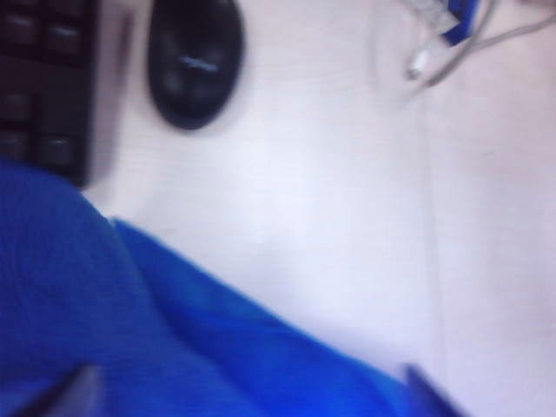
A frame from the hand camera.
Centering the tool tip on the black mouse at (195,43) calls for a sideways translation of 46 millimeters to the left.
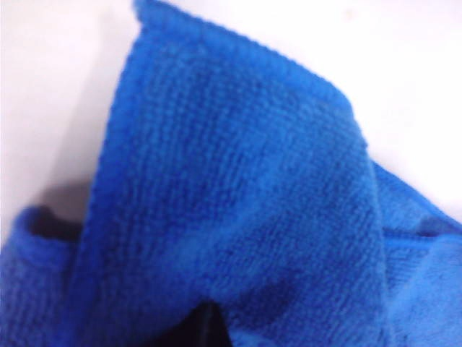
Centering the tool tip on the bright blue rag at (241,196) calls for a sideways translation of 10 millimeters to the right.
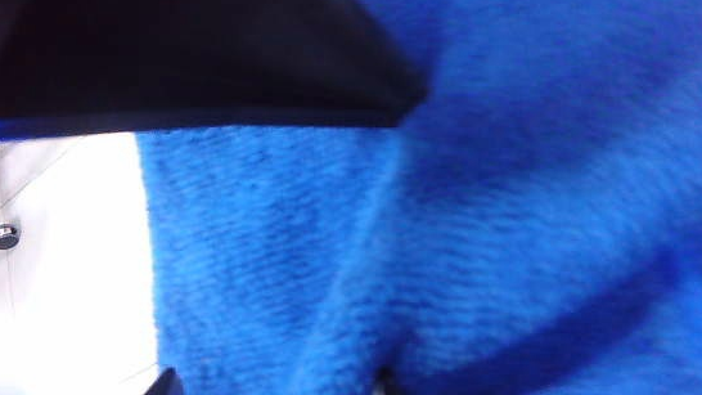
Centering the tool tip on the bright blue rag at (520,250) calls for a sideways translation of 40 millimeters to the right.
